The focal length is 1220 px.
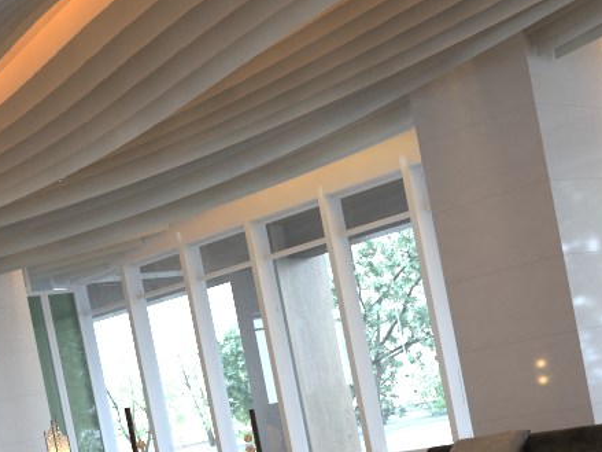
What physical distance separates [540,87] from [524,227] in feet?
3.74

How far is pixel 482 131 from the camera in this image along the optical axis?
1045cm

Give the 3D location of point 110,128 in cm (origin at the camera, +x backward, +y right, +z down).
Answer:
(-1028, -156, -78)

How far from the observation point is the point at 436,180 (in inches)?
425

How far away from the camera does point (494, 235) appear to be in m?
10.4

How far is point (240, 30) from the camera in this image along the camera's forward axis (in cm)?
843

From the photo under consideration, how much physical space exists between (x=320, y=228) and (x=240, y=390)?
2713 millimetres

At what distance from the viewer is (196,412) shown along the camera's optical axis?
1726 cm

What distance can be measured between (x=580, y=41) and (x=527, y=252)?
5.70 feet

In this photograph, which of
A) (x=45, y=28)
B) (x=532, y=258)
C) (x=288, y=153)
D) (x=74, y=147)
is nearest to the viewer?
(x=45, y=28)

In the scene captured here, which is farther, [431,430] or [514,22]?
[431,430]

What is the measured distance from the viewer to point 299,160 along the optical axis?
13146 mm

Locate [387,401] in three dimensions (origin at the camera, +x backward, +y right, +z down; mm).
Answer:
(-14761, 1056, 2139)

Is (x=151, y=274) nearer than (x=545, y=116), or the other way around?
(x=545, y=116)

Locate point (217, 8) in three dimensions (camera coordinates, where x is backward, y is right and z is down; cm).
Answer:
(-831, -54, -140)

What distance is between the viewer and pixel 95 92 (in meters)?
10.0

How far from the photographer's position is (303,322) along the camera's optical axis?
1572 centimetres

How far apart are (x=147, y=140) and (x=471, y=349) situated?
11.9ft

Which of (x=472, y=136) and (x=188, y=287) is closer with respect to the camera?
(x=472, y=136)

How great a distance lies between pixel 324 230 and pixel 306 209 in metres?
0.61

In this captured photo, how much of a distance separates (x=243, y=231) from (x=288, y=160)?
130 inches

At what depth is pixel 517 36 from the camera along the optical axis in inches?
401

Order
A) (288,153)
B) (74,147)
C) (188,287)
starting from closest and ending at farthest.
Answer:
(74,147) → (288,153) → (188,287)
